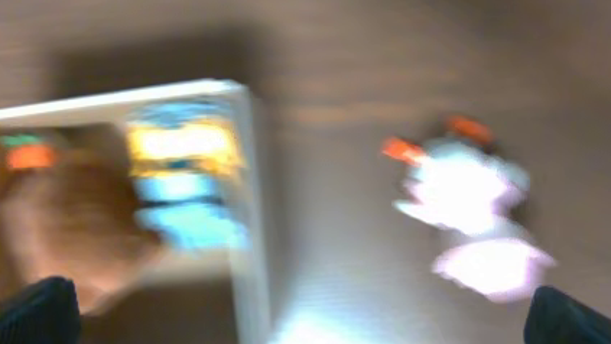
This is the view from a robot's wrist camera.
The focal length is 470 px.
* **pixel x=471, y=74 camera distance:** 0.361m.
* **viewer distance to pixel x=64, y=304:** 0.091m.
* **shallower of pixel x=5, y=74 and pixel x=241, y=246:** Pixel x=241, y=246.
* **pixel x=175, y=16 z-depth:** 0.375m.
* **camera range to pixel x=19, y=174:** 0.326m.
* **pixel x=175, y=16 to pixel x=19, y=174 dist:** 0.168m.
